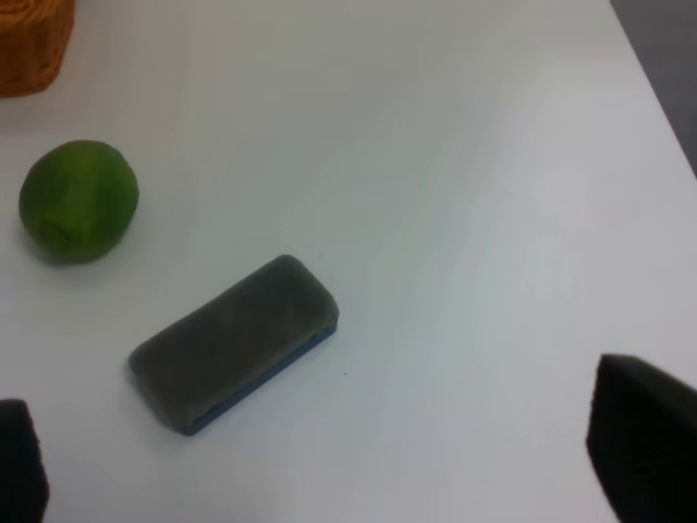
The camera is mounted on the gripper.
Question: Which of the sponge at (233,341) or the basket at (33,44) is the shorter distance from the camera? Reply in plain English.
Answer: Of the sponge at (233,341) and the basket at (33,44), the shallower in depth is the sponge.

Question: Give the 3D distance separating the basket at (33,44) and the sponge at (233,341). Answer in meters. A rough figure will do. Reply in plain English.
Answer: A string stretched from the basket at (33,44) to the sponge at (233,341) would measure 0.24 m.

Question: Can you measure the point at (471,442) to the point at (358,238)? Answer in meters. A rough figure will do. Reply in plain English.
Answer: The Euclidean distance from the point at (471,442) to the point at (358,238) measures 0.13 m.

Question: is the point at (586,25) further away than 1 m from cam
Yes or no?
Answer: No.

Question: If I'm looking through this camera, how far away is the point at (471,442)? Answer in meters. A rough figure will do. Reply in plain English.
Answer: From where the picture was taken, the point at (471,442) is about 0.32 m away.

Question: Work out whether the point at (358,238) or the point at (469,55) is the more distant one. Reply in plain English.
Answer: Ranking the point at (358,238) and the point at (469,55) by depth, the farther comes out as the point at (469,55).

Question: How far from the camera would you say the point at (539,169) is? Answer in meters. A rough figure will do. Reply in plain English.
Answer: Along the camera's viewing axis, the point at (539,169) is 0.43 m out.

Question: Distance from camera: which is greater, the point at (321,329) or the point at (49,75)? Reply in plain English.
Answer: Looking at the point at (321,329) and the point at (49,75), the one further back is the point at (49,75).

